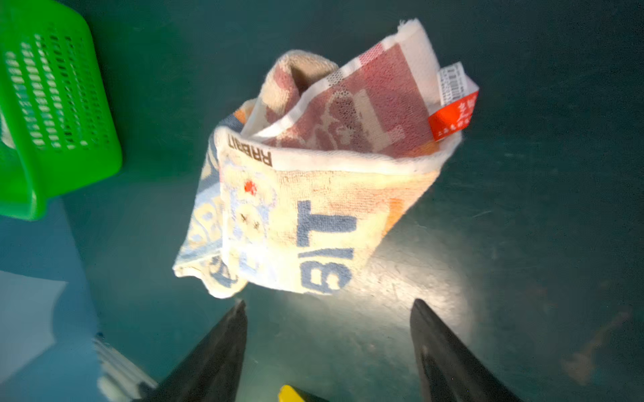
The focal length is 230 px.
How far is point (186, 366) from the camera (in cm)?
6.3
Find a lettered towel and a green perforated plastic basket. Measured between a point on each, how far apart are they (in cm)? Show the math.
Lettered towel: pixel (325, 155), depth ≈ 12.4 cm
Green perforated plastic basket: pixel (59, 144), depth ≈ 25.4 cm
Difference in the image plane ≈ 30.1 cm
Depth difference = 25.4 - 12.4 = 13.0 cm
Distance = √(difference in the image plane² + depth difference²) = √(30.1² + 13.0²) = 32.8 cm
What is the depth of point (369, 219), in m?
0.14
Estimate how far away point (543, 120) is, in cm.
12.1
